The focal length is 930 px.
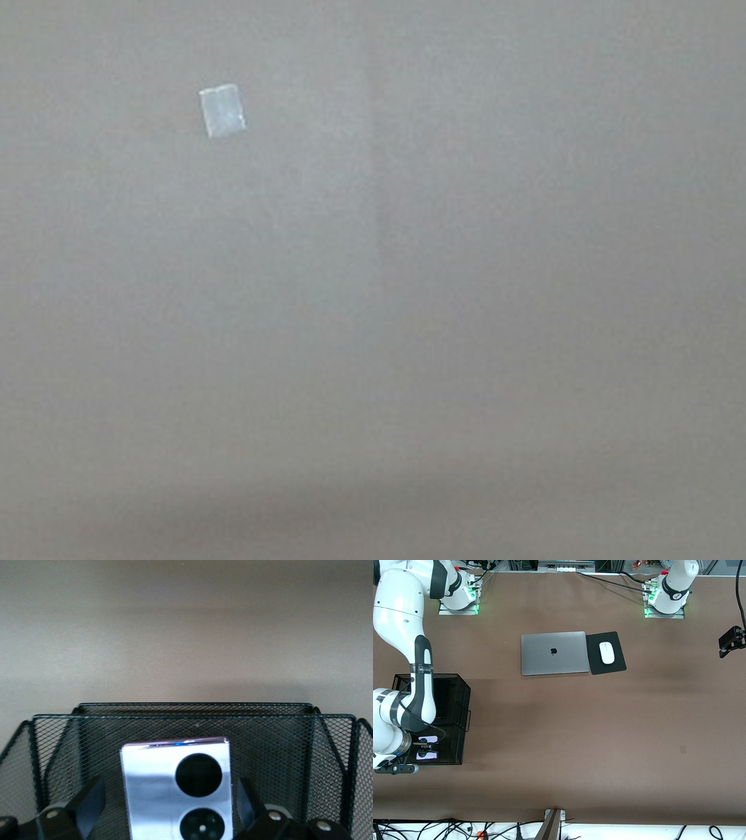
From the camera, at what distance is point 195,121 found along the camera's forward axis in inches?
23.12

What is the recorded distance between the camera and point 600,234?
0.60m

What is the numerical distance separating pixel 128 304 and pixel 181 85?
14.2 centimetres

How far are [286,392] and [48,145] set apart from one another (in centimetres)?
21.9

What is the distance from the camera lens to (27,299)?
583 mm

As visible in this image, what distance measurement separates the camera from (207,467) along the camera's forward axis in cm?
59.2

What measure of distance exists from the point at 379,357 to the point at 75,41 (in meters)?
0.28

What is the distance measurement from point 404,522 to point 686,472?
7.22 inches

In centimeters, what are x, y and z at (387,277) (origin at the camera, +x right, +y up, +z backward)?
(0.8, 0.1, -59.6)

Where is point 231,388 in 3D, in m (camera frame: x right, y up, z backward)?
(-0.092, -0.070, -0.592)

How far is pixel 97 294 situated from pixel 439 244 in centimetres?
22.1

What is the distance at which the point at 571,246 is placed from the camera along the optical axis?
60.2cm

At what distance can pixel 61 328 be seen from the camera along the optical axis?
0.58 meters

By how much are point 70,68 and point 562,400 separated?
376mm

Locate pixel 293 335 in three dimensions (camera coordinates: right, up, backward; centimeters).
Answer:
(-5.2, -3.6, -59.3)

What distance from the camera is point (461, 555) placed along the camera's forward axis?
23.70 inches

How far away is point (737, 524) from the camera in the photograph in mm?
611

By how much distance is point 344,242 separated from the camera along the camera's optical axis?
23.39 inches
